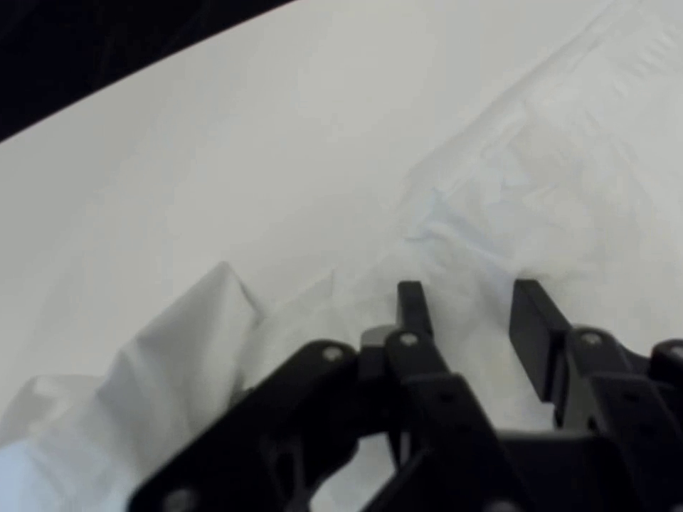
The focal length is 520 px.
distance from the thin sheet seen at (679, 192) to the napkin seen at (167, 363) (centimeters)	18
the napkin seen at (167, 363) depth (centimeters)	15
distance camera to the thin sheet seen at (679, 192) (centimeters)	18
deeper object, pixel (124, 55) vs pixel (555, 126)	pixel (124, 55)
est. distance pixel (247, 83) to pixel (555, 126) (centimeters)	11
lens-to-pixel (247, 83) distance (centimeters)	19
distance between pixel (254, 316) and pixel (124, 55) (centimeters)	100
